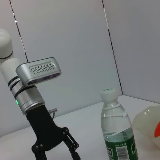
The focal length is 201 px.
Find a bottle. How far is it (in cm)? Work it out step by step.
Location: (117, 133)
Edge pixels: (102, 129), (130, 122)
Size in the image = √((130 − 102)² + (129 − 122)²) = 29 px
Real size ≈ 5.9 cm
Depth = focal length × real size / size in the image = 201 × 5.9 / 29 = 40.9 cm
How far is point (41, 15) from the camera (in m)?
0.867
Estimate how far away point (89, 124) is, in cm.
74.0
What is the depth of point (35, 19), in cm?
86.1
